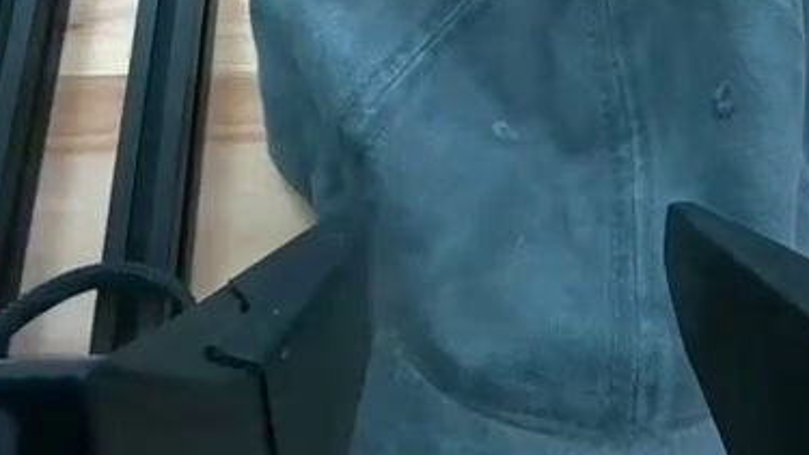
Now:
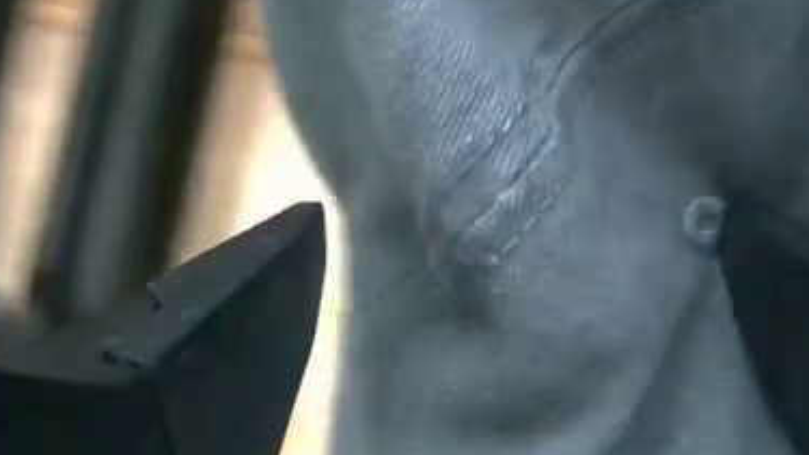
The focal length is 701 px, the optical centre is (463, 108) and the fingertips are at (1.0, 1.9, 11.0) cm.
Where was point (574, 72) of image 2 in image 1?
[421, 62]
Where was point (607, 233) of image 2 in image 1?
[432, 126]
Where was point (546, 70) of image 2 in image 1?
[403, 60]
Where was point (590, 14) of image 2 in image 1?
[426, 33]
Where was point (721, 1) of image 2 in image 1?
[491, 11]
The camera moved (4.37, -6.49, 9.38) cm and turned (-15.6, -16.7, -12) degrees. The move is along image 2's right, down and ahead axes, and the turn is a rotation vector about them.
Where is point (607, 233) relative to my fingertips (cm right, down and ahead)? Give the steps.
In image 1: (432, 126)
Lens distortion: small
Without the rotation = (432, 126) rotated by (15.6, 16.7, 12) degrees = (660, -56)
Disparity in y = -56 − 233 = -289 px
Pixels from centre = -56 − 108 = -164 px
Depth = (focal length × move down − pixels from centre × move ahead) ÷ disparity = (701 × (-6.49) − (-164) × 9.38) ÷ (-289) = (-4549.49 − (-1538.32)) ÷ (-289) = -3011.17 ÷ (-289) = 10.4 cm
Right of the camera = (x − centre x) × depth ÷ focal length = (607 − 463) × 10.4 ÷ 701 = 2.1 cm
Down from the camera = (y − centre y) × depth ÷ focal length = (233 − 108) × 10.4 ÷ 701 = 1.9 cm
From the fingertips = (right, down, depth) − fingertips = (2.1, 1.9, 10.4) − (1.0, 1.9, 11.0) = (1.1, 0.0, -0.6) cm
Would the fingertips close on that exact spot? yes
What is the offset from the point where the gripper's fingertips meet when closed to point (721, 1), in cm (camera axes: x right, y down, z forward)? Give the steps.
In image 1: (491, 11)
Lens distortion: small
Without the rotation = (491, 11) rotated by (15.6, 16.7, 12) degrees = (761, -177)
Disparity in y = -177 − 1 = -178 px
Pixels from centre = -177 − 108 = -285 px
Depth = (focal length × move down − pixels from centre × move ahead) ÷ disparity = (701 × (-6.49) − (-285) × 9.38) ÷ (-178) = (-4549.49 − (-2673.3)) ÷ (-178) = -1876.19 ÷ (-178) = 10.5 cm
Right of the camera = (x − centre x) × depth ÷ focal length = (721 − 463) × 10.5 ÷ 701 = 3.9 cm
Down from the camera = (y − centre y) × depth ÷ focal length = (1 − 108) × 10.5 ÷ 701 = -1.6 cm
From the fingertips = (right, down, depth) − fingertips = (3.9, -1.6, 10.5) − (1.0, 1.9, 11.0) = (2.9, -3.5, -0.5) cm
Would the fingertips close on that exact spot? no
